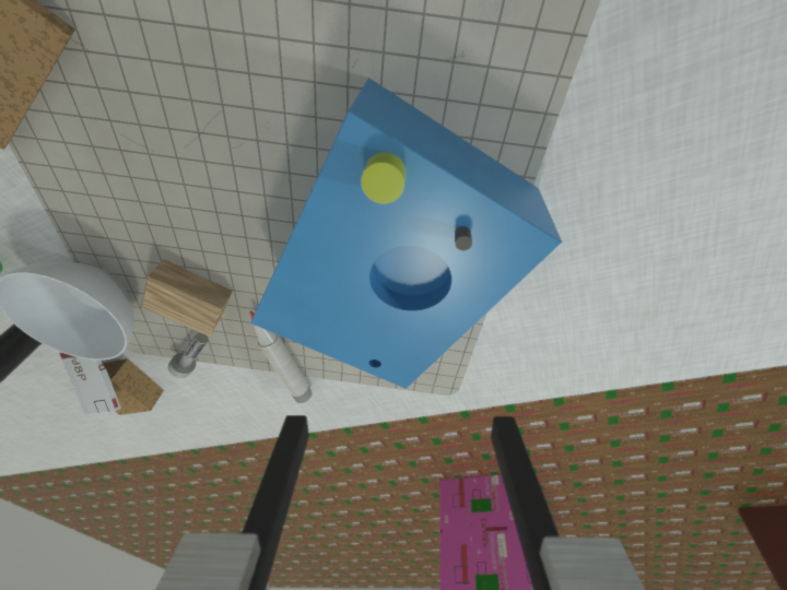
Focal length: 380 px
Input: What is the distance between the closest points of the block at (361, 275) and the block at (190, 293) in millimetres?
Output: 52
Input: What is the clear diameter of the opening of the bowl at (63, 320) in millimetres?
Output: 92
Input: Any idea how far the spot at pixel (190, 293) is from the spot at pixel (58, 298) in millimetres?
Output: 135
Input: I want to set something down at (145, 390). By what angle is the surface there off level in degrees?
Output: 90
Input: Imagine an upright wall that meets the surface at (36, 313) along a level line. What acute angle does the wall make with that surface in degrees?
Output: 23
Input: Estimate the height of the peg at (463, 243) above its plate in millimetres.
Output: 10
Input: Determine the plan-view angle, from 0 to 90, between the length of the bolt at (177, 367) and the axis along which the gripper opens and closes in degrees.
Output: 50
